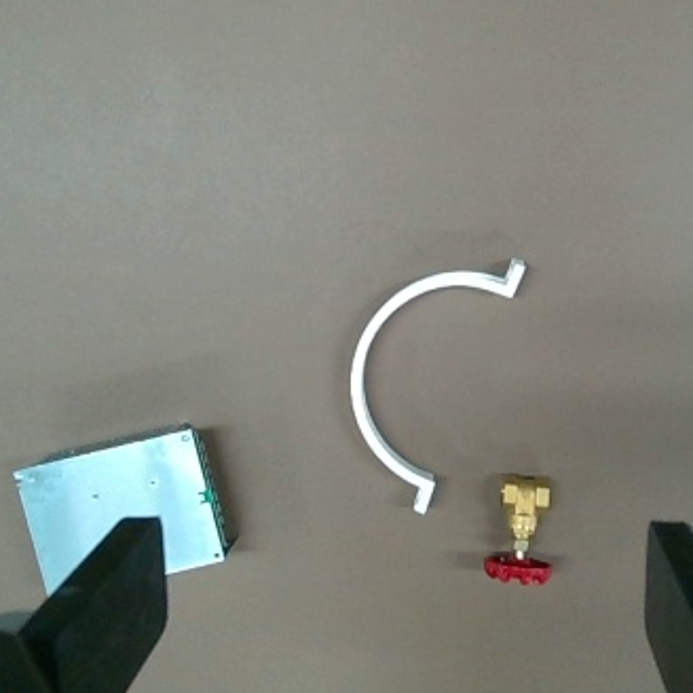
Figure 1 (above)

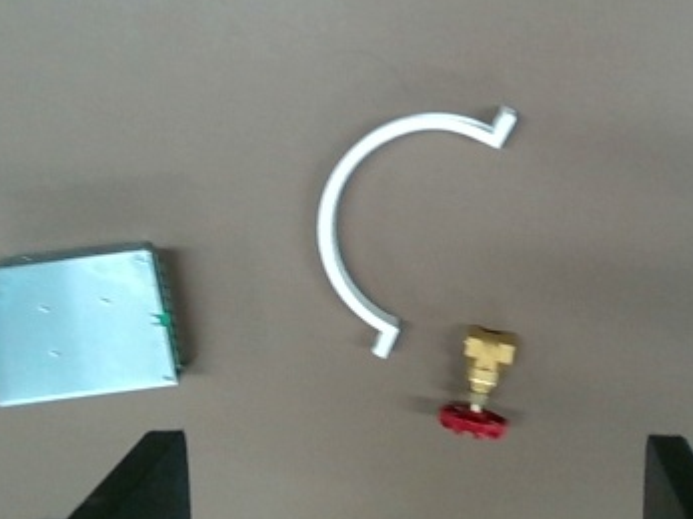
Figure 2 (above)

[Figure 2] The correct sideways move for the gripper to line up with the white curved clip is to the right.
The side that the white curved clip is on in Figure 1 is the right.
